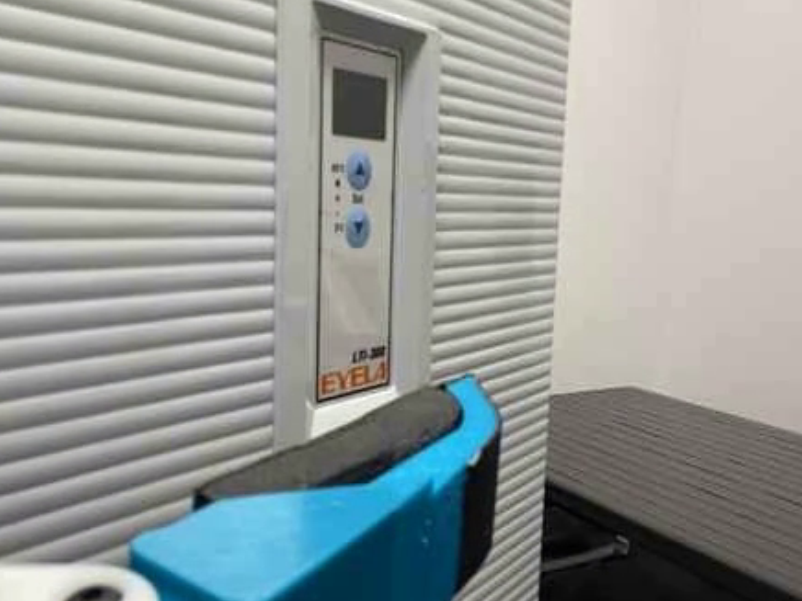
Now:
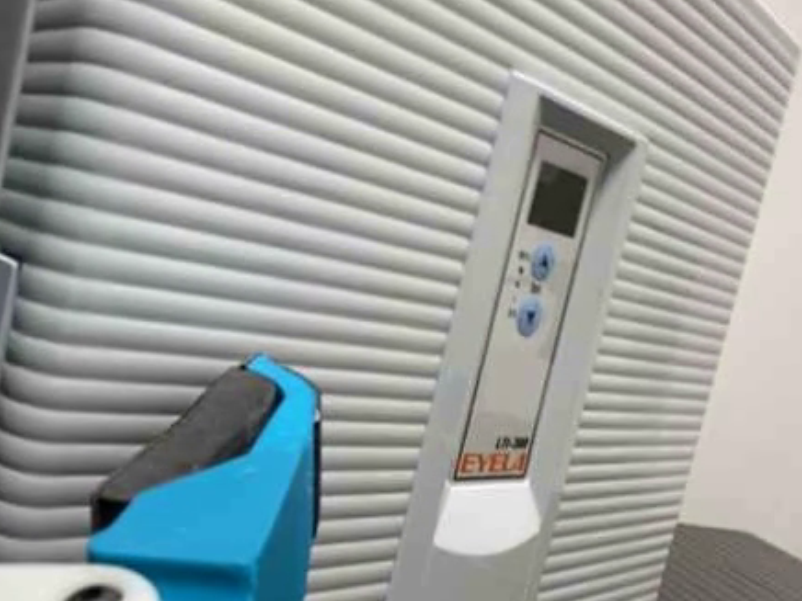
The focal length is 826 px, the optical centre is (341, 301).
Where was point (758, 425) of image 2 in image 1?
[629, 286]
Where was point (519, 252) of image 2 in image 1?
[331, 166]
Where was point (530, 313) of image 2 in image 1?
[358, 223]
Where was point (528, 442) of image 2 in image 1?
[385, 349]
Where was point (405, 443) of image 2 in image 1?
[255, 379]
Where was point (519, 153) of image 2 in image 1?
[305, 64]
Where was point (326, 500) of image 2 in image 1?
[181, 453]
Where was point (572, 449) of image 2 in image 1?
[431, 346]
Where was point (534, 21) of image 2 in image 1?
out of view
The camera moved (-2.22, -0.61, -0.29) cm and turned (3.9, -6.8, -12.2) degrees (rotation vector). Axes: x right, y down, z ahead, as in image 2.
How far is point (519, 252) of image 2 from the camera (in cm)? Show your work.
Match in image 1: (331, 166)
Lens distortion: small
Without the rotation = (331, 166) rotated by (-3.9, 6.8, 12.2) degrees = (451, 233)
Shift in x = 451 - 519 = -68 px
Pixels from centre = 451 - 341 = 110 px
Depth = (focal length * move right - pixels from centre * move ahead) / shift = (826 * (-2.22) - 110 * (-0.29)) / (-68) = (-1833.72 - (-31.9)) / (-68) = -1801.82 / (-68) = 26.5 cm
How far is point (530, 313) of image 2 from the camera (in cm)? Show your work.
Match in image 1: (358, 223)
Lens distortion: small
Without the rotation = (358, 223) rotated by (-3.9, 6.8, 12.2) degrees = (466, 294)
Shift in x = 466 - 530 = -64 px
Pixels from centre = 466 - 341 = 125 px
Depth = (focal length * move right - pixels from centre * move ahead) / shift = (826 * (-2.22) - 125 * (-0.29)) / (-64) = (-1833.72 - (-36.25)) / (-64) = -1797.47 / (-64) = 28.1 cm
